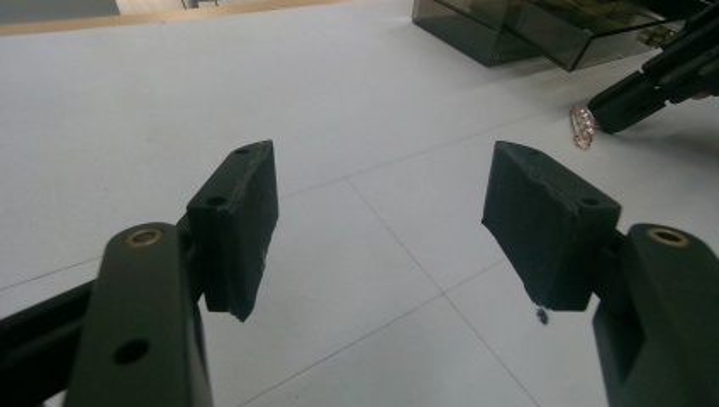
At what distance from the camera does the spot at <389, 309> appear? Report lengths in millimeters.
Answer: 166 millimeters
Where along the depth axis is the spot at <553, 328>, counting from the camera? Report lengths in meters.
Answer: 0.166 meters
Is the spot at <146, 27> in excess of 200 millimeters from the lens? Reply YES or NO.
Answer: YES
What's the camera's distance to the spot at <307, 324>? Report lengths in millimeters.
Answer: 158 millimeters
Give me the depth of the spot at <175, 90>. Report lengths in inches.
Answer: 11.2 inches
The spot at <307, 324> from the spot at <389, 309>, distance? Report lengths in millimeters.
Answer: 37 millimeters
